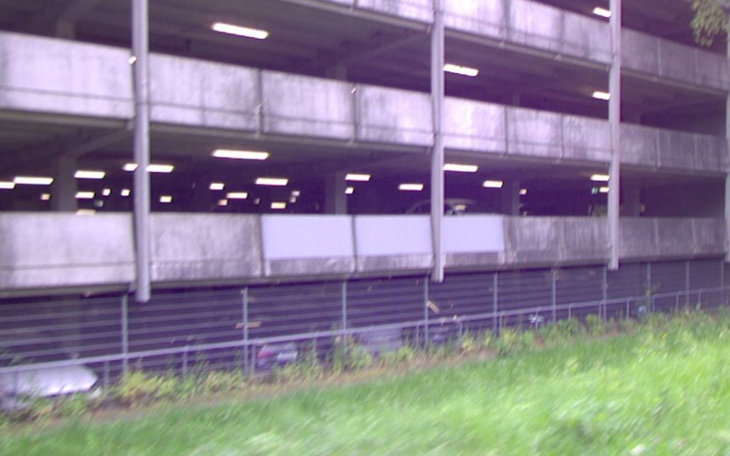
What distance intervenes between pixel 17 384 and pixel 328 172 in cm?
1116

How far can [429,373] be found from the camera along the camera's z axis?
16.3 meters

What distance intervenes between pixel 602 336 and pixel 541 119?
6.23m

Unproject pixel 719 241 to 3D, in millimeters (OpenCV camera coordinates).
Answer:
(12671, 483, 28225)

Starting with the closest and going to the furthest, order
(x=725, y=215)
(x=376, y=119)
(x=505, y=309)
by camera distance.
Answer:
1. (x=376, y=119)
2. (x=505, y=309)
3. (x=725, y=215)

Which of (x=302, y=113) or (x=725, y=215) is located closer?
(x=302, y=113)

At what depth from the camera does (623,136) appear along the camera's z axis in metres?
24.5

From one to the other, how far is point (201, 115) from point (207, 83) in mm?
638

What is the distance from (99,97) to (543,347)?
11251 millimetres

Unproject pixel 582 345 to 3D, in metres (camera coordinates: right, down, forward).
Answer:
(5.28, 2.75, 19.21)

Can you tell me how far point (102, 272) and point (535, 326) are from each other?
12000 mm

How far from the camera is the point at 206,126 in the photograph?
15.6 m

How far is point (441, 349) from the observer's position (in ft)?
63.5

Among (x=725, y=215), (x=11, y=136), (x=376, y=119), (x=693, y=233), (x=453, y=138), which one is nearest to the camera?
(x=11, y=136)

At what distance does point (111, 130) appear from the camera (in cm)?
1519

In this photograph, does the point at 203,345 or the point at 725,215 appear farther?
the point at 725,215

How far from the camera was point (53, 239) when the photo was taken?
13.9m

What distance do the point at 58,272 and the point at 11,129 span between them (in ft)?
10.5

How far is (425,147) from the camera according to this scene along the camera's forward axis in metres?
19.5

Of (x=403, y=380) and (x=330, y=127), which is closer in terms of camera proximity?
(x=403, y=380)

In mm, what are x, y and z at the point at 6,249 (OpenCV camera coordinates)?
(-5859, 348, 13463)

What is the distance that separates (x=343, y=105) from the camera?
1774 centimetres

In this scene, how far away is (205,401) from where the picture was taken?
15078mm
